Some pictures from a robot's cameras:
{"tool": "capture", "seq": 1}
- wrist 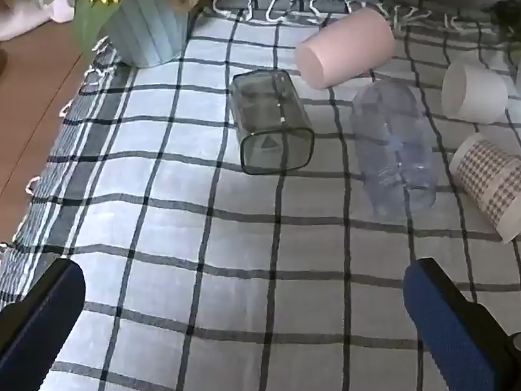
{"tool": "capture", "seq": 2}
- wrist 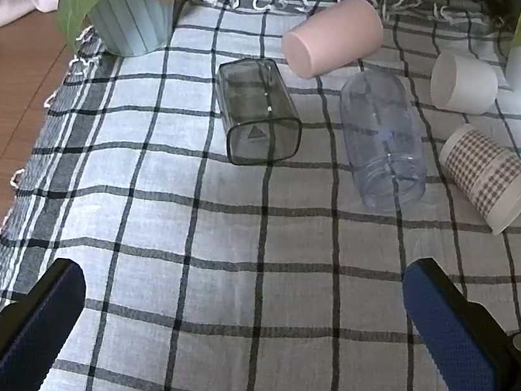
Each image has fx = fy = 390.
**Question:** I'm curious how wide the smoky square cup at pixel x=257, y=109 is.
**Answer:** Around 64 millimeters, I'd say.

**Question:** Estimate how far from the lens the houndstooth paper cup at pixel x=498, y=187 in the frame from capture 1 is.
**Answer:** Around 286 millimeters.

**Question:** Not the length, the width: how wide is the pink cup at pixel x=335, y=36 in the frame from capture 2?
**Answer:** 68 millimeters

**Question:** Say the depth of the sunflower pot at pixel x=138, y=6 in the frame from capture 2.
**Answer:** That's 402 millimeters.

